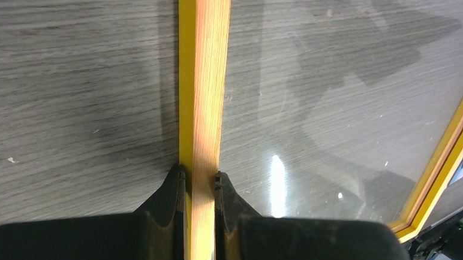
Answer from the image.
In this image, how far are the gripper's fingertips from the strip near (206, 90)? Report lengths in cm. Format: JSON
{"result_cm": 5.2}
